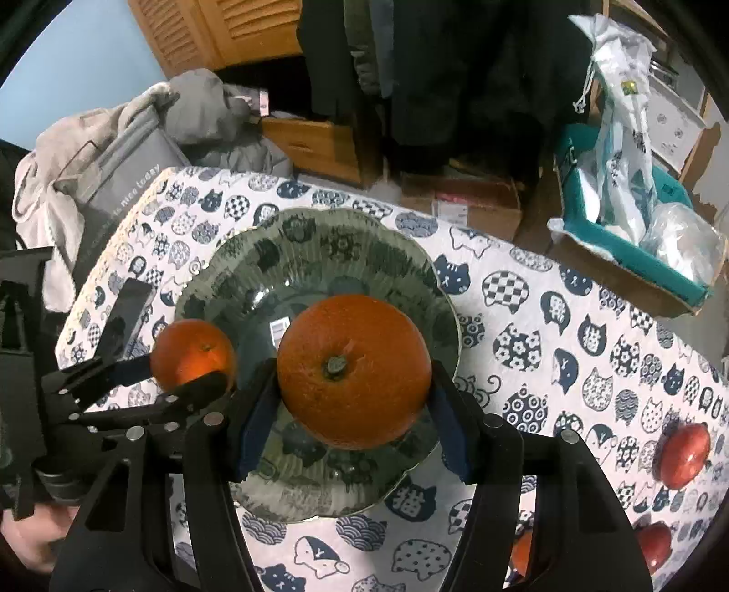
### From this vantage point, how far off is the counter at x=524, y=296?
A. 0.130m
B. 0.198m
B

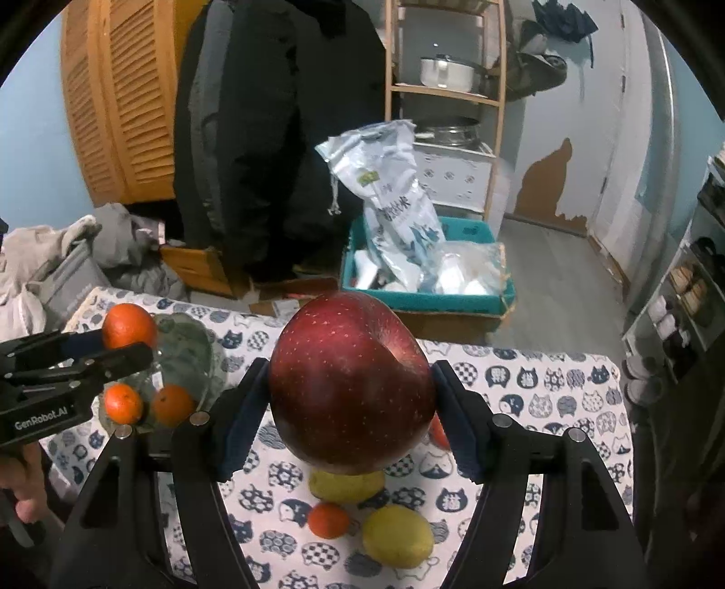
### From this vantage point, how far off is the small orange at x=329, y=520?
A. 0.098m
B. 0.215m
B

